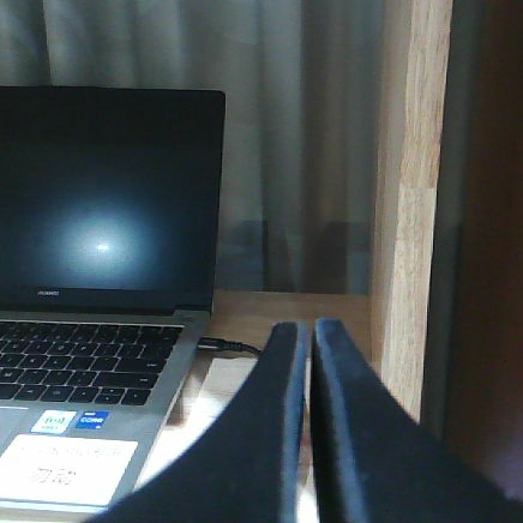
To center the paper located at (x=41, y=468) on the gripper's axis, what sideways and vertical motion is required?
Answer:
0.159 metres to the left; 0.199 metres down
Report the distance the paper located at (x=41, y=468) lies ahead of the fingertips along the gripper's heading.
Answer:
0.178 metres
